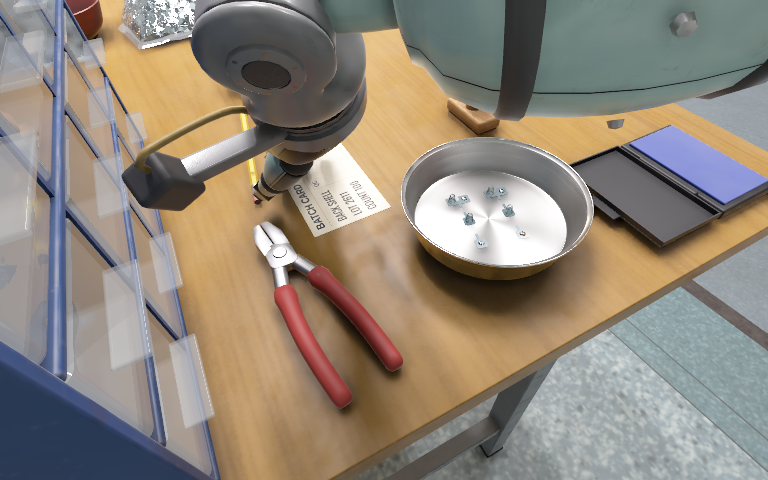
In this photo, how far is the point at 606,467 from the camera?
2.957 feet

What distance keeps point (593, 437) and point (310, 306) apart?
910mm

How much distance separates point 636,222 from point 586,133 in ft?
0.481

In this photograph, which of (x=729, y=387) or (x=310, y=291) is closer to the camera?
(x=310, y=291)

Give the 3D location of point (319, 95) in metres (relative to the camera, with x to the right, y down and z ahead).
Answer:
(-0.026, -0.059, 0.170)

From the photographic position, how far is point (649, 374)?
40.62 inches

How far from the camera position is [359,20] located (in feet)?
0.480

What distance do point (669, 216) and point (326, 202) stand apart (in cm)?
30.1

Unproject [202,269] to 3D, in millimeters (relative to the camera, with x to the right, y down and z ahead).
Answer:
(-151, 25, 345)

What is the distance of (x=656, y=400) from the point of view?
3.248 ft

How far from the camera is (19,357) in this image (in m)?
0.112

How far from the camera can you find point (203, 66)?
149mm

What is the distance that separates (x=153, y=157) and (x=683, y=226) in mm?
387

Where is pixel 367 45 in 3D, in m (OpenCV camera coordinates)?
(-0.024, -0.286, 0.610)

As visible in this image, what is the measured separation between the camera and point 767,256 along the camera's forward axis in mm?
1255

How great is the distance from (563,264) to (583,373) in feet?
2.786

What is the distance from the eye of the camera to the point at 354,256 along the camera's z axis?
1.144 ft

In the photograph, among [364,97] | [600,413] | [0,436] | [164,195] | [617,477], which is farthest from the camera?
[600,413]

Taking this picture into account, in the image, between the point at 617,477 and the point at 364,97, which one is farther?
the point at 617,477

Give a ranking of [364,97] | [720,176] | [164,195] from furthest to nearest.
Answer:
[720,176] > [364,97] > [164,195]

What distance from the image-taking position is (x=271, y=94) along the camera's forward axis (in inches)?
6.35

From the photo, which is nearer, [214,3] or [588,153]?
[214,3]

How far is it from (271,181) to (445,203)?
0.503ft
